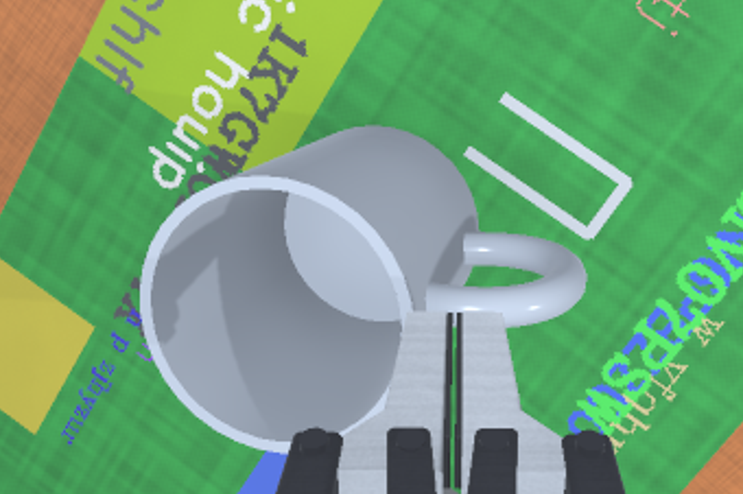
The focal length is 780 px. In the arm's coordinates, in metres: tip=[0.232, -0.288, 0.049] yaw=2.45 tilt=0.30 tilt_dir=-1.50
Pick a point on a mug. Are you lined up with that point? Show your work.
Mug: at (311, 289)
Going straight down, the gripper lands at: (475, 295)
Gap right in the picture ≈ -0.069 m
Gap up in the picture ≈ -0.027 m
Picture right, in the arm's axes = (cos(yaw), sin(yaw)) = (cos(2.45), sin(2.45)) = (-0.770, 0.638)
Picture up, in the arm's axes = (-sin(yaw), cos(yaw)) = (-0.638, -0.770)
Move = gap right × picture right + gap up × picture up = -0.069 × (-0.770, 0.638) + (-0.027) × (-0.638, -0.770) = (0.070, -0.023) m
New position = tip + move = (0.232, -0.288) + (0.070, -0.023) = (0.302, -0.311) m
Distance to move = √(0.070² + (-0.023)²) = 0.074 m
Lined up (within 0.02 m)? 0.074 ≥ 0.02, so no
